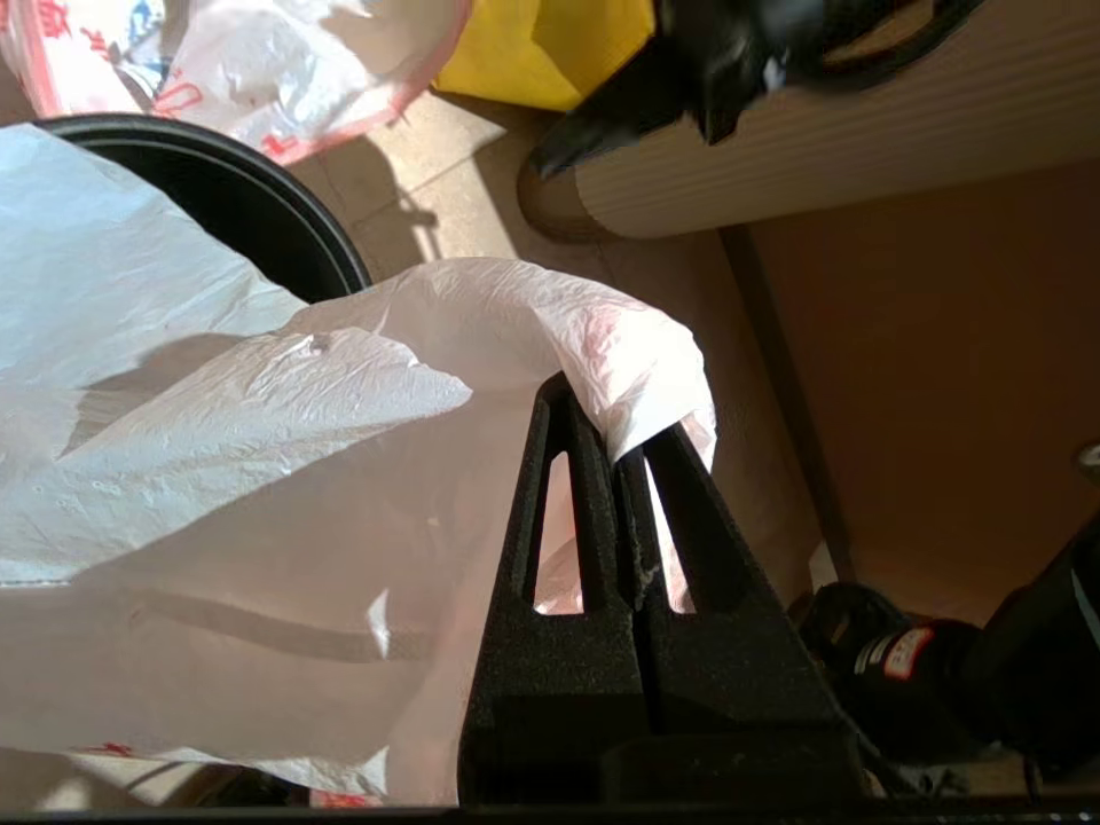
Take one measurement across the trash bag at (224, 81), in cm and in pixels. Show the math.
Actual size ≈ 26.7 cm
Edges: (21, 81), (429, 81)
Apparent size = 429 − 21 = 408 px
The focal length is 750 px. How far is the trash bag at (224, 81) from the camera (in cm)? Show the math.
Distance from the camera = focal length × actual size / apparent size = 750 × 26.7 / 408 = 49.1 cm
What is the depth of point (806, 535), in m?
1.431
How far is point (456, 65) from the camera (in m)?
0.781
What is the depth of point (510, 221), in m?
0.928
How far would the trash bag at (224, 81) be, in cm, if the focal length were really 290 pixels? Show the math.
Distance from the camera = focal length × actual size / apparent size = 290 × 26.7 / 408 = 19.0 cm
